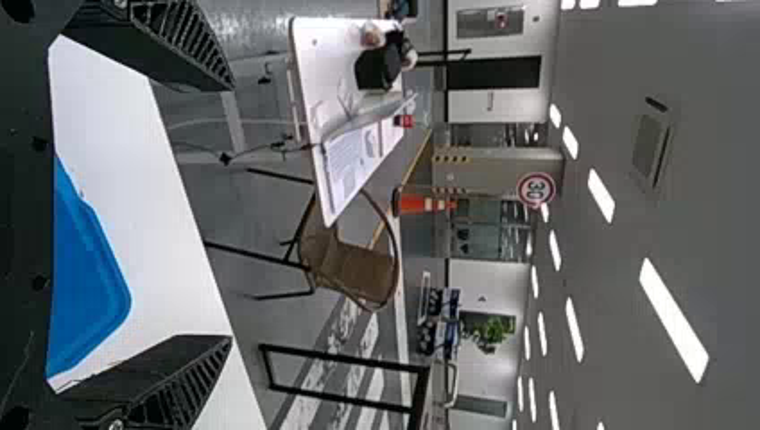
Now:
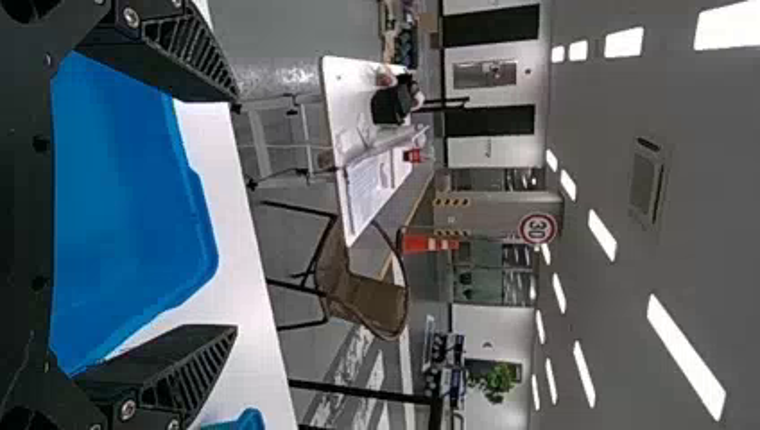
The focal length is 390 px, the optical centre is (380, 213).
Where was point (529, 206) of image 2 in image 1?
[529, 165]
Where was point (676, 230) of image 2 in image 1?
[677, 195]
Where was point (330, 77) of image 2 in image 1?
[304, 43]
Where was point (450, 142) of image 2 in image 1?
[451, 96]
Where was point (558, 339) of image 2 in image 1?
[551, 294]
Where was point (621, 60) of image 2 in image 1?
[635, 9]
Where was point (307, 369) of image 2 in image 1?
[298, 336]
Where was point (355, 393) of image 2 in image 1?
[344, 359]
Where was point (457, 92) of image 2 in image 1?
[460, 42]
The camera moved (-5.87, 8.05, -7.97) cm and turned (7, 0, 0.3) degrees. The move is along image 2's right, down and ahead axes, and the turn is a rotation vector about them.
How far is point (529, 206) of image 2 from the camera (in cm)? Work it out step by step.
Match in image 1: (529, 165)
Lens distortion: small
Without the rotation = (529, 165) rotated by (-7, 0, -0.3) degrees = (528, 212)
Disparity in y = 212 - 206 = 6 px, too small to triangulate
Estimated depth ≈ 796.9 cm
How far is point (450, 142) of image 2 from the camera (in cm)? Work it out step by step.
Match in image 1: (451, 96)
Lens distortion: small
Without the rotation = (451, 96) rotated by (-7, 0, -0.3) degrees = (449, 146)
Disparity in y = 146 - 142 = 4 px, too small to triangulate
Estimated depth ≈ 989.2 cm
